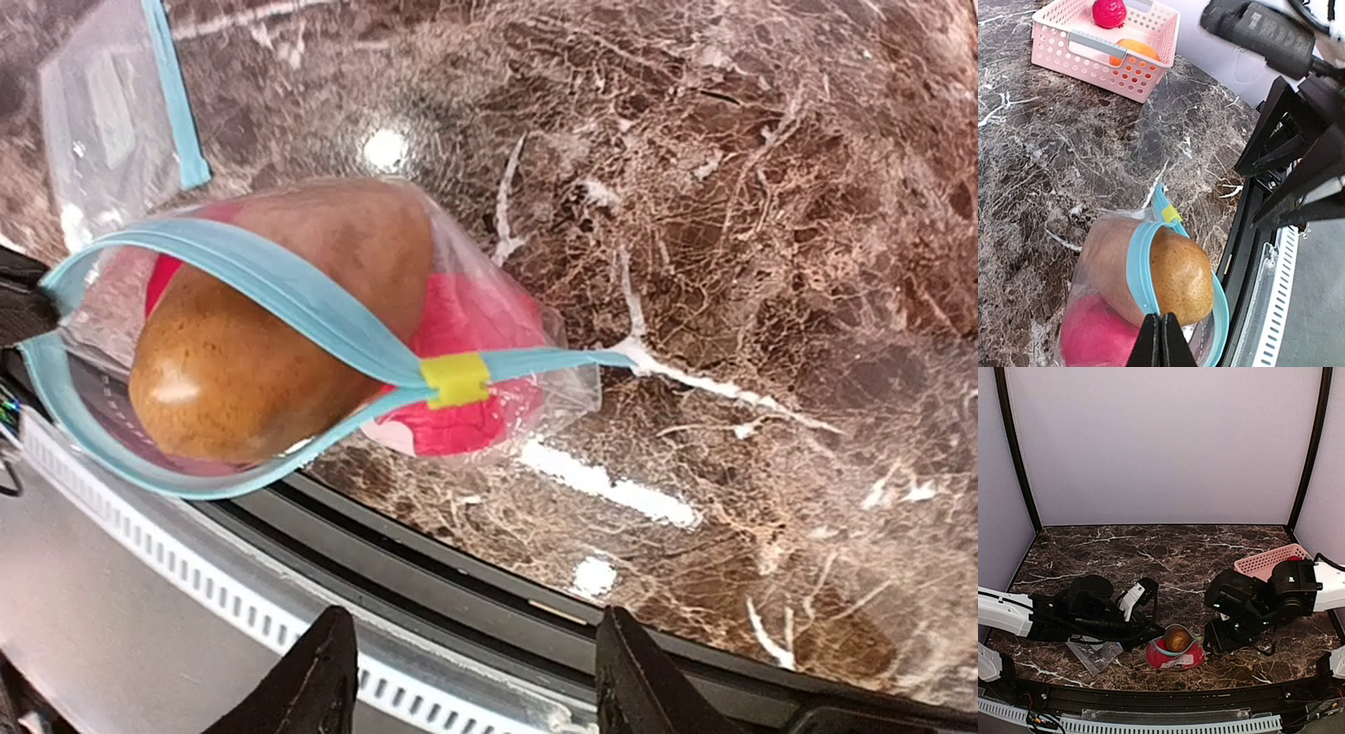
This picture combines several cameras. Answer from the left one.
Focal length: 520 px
Would you mind estimating how wide the yellow slider @ (457, 377) is? Answer in cm. Just the number.

1.5

